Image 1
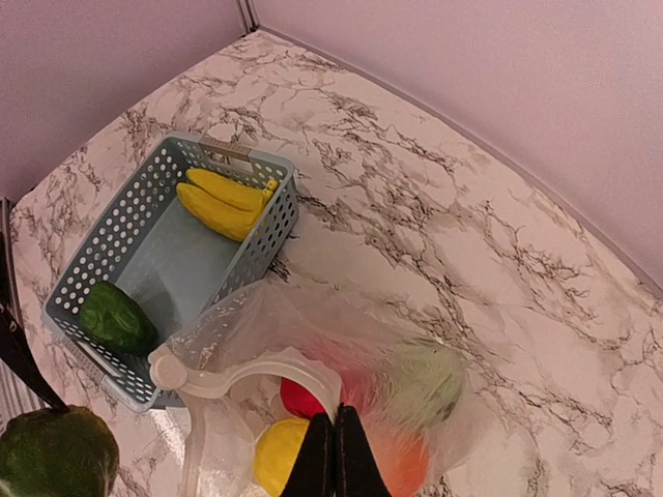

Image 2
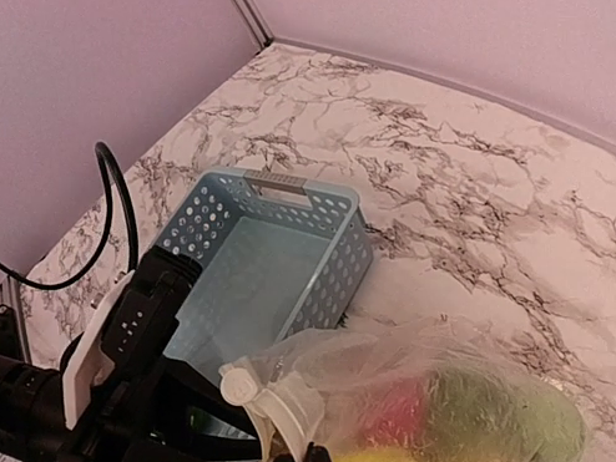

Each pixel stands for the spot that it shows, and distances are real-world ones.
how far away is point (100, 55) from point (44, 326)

0.494 m

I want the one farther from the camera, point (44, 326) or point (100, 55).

point (100, 55)

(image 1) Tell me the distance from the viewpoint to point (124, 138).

0.591 m

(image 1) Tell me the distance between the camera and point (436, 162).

0.454 m

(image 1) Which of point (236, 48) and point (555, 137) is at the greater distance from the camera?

point (236, 48)

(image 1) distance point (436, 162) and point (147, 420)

0.480 m

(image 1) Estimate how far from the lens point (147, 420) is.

0.337 m

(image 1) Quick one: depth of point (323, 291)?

0.388 m

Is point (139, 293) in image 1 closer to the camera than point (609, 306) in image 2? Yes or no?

no

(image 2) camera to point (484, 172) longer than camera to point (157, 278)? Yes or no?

yes

